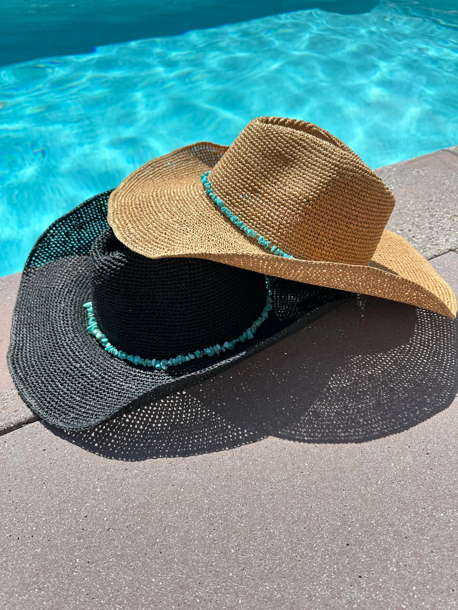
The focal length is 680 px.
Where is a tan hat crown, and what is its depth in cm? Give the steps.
Position in the image: (304, 190)
Opposite edges: (229, 148), (381, 234)
Apparent size = √((381 - 229)² + (234 - 148)²) = 175 px
Real size ≈ 17.5 cm
Depth = focal length × real size / apparent size = 680 × 17.5 / 175 = 68.0 cm
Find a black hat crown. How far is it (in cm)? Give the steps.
Position in the image: (170, 300)
Opposite edges: (91, 289), (260, 312)
Apparent size = √((260 - 91)² + (312 - 289)²) = 171 px
Real size ≈ 17.8 cm
Depth = focal length × real size / apparent size = 680 × 17.8 / 171 = 70.8 cm
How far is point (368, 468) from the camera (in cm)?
66.0
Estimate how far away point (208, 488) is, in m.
0.651
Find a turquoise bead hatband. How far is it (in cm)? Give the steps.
Position in the image: (179, 357)
Opposite edges: (101, 345), (265, 319)
Apparent size = √((265 - 101)² + (345 - 319)²) = 166 px
Real size ≈ 18.2 cm
Depth = focal length × real size / apparent size = 680 × 18.2 / 166 = 74.6 cm
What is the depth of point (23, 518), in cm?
63.2
